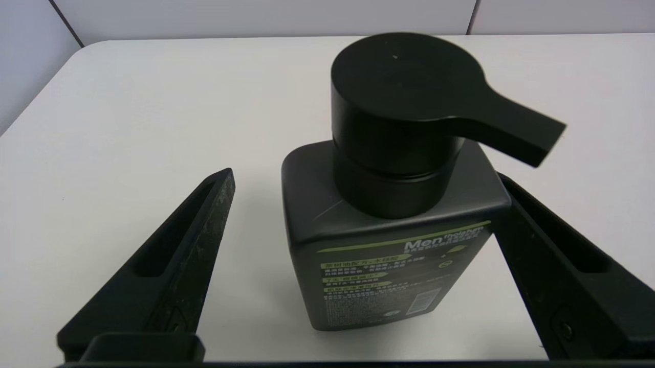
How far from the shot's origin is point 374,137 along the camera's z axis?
2.56 inches

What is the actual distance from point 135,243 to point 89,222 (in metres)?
0.040

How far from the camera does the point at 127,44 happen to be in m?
0.352

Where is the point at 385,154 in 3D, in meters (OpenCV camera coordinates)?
(0.012, -0.007, 0.067)

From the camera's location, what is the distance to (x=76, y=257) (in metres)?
0.200

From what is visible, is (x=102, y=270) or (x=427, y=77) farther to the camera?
(x=102, y=270)

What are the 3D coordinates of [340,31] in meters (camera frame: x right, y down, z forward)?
(0.014, -0.161, 0.341)

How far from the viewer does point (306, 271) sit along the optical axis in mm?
101

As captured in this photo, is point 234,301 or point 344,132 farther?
point 234,301

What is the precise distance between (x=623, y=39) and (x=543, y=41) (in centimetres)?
7.5

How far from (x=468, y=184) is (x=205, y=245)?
7.6 cm

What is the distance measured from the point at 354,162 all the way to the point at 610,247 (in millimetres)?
201

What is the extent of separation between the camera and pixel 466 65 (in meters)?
0.069

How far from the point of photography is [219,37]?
0.354 m

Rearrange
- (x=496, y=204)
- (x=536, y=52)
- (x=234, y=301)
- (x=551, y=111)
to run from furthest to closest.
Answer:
(x=536, y=52), (x=551, y=111), (x=234, y=301), (x=496, y=204)

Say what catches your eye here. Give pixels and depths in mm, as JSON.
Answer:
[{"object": "dark bottle", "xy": [388, 245], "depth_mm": 93}]

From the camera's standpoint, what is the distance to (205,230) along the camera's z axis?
9.3 cm

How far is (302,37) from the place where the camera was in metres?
0.347
